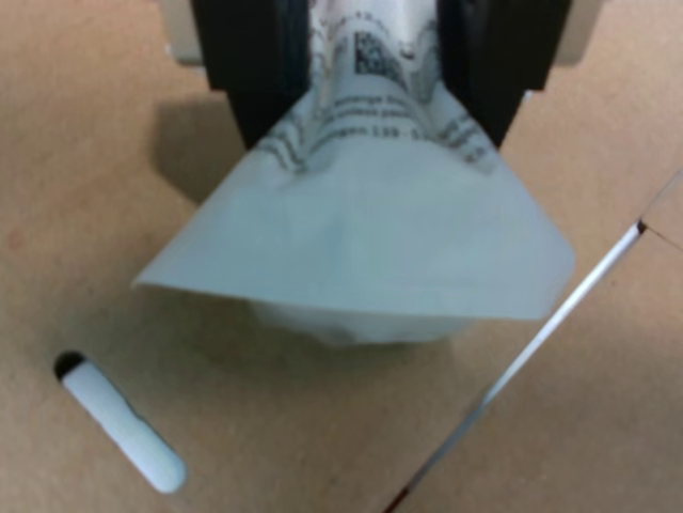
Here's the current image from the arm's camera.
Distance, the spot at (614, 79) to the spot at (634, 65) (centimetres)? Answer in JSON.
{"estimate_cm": 0.8}
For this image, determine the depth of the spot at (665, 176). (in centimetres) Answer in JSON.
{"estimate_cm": 13.8}
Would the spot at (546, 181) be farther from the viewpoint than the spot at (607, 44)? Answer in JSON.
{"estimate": false}
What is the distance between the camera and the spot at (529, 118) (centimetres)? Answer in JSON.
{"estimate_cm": 14.2}
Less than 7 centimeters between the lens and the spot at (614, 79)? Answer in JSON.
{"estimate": false}
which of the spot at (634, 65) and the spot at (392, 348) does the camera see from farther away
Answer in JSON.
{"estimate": "spot at (634, 65)"}
